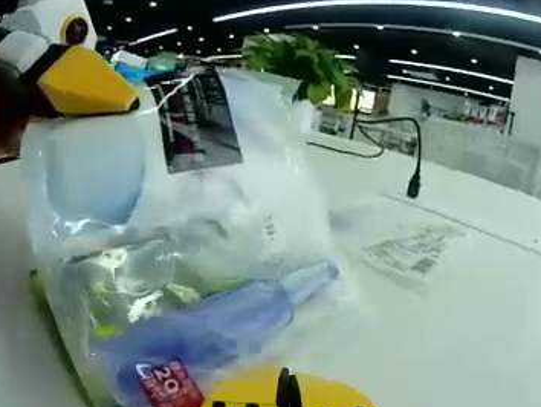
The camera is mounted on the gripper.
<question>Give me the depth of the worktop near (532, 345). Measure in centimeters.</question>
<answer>14.3cm.</answer>
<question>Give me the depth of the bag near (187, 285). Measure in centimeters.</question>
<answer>13.0cm.</answer>
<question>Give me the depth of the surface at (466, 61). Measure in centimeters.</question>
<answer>435.7cm.</answer>
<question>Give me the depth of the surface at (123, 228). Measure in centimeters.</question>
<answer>11.5cm.</answer>
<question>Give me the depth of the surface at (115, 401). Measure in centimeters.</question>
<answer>9.9cm.</answer>
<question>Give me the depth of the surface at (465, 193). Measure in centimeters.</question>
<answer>52.0cm.</answer>
